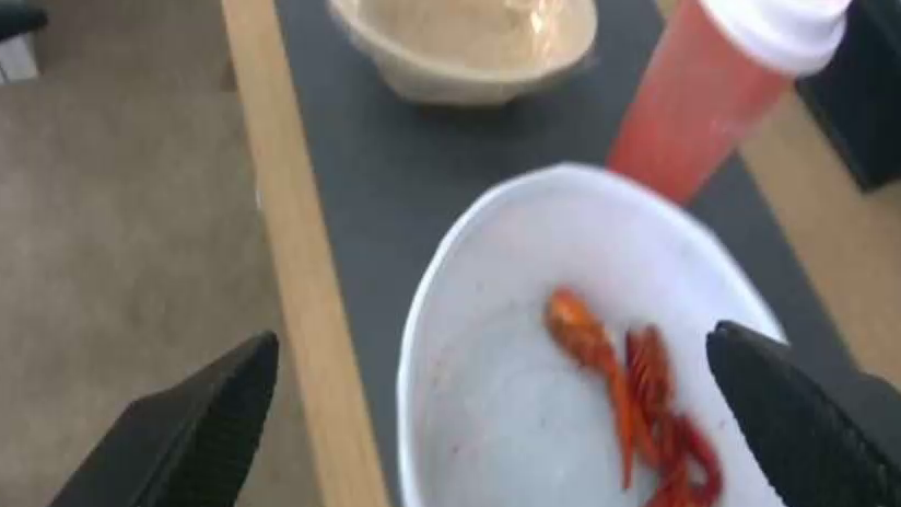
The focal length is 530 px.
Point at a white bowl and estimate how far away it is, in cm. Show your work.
Pixel: (467, 9)
Edges: (328, 3), (594, 3)
Span in pixels = 594 - 328 = 266 px
True span ≈ 21.7 cm
Depth = focal length × true span / span in pixels = 530 × 21.7 / 266 = 43.2 cm
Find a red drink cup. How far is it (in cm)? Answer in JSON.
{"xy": [755, 25], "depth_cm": 26.9}
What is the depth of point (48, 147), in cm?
120.2
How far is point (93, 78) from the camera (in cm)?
129.1
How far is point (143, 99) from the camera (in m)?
1.301
